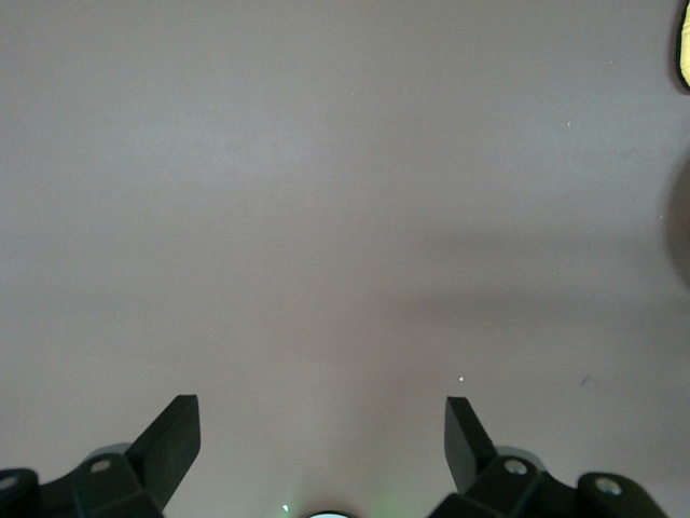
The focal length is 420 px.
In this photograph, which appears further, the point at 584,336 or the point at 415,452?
the point at 415,452

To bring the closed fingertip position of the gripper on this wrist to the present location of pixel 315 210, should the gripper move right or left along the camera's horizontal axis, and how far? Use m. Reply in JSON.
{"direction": "left", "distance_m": 0.036}

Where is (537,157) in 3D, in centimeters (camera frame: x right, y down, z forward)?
(25.9, -14.6, 56.9)

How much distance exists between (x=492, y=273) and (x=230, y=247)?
14.89 inches

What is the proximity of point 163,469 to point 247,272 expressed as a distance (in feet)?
1.623

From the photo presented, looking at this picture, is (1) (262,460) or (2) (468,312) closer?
(2) (468,312)

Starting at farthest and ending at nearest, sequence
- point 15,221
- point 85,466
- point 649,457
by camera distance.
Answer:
point 649,457, point 15,221, point 85,466

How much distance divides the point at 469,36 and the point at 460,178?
0.602 ft

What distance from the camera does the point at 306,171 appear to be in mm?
578

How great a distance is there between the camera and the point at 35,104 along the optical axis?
571 millimetres

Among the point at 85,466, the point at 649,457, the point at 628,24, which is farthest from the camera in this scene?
the point at 649,457

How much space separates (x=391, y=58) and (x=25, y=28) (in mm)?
489

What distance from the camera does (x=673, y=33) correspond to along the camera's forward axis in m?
0.540

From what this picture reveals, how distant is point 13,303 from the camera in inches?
24.56

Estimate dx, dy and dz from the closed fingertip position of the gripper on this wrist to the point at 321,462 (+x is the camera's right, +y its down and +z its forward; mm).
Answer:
(-32, 253, 496)

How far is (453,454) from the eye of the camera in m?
0.135

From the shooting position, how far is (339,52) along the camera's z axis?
54.9 centimetres

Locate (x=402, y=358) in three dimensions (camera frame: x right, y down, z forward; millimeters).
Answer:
(81, 142, 626)

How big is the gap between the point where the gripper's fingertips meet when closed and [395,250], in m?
0.446

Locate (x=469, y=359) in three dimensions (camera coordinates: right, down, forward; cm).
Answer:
(18.1, 14.4, 62.4)

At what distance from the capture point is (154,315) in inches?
24.49

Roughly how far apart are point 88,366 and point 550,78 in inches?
30.98

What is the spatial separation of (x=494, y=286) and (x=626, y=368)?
0.242 metres

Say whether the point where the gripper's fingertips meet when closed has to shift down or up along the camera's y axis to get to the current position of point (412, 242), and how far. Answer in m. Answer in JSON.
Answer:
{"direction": "up", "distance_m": 0.093}

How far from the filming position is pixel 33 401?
0.652 meters

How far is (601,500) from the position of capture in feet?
0.299

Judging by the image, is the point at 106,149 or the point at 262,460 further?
the point at 262,460
